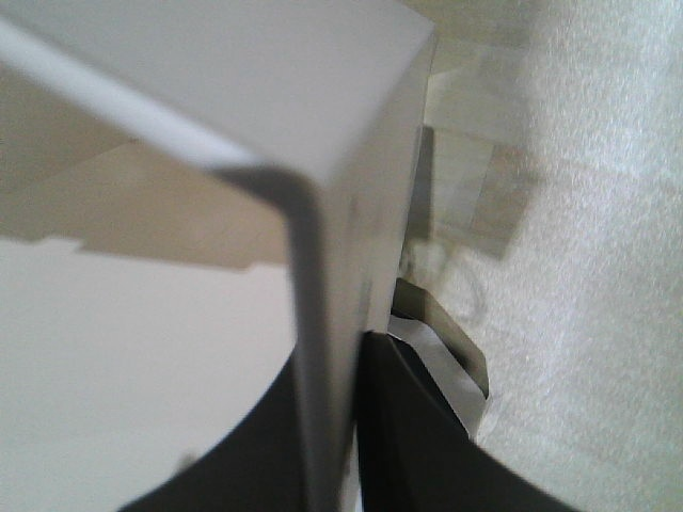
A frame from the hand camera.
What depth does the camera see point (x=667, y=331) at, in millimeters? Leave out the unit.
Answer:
664
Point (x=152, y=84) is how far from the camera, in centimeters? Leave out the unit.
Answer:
8.2
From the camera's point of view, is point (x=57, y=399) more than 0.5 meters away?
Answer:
no
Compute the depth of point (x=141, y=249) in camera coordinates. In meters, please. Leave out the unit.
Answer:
0.362
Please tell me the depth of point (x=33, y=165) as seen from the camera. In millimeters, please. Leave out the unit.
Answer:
409
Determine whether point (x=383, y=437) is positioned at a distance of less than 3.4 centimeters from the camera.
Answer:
no
